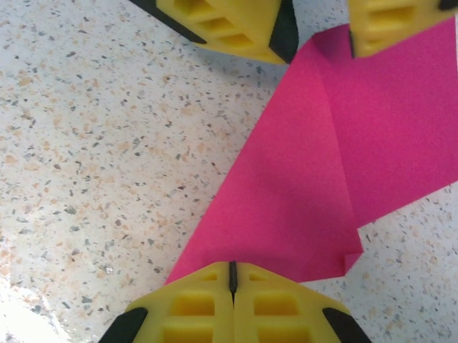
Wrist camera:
Q1. Does the TCP fall short of the paper seen at [353, 138] after 5 centimetres along its heading? Return a boolean.
A1. true

Q2. Estimate the sideways and vertical offset of the paper seen at [353, 138] from the gripper's line of sight.
A2. right 6.2 centimetres, up 2.5 centimetres

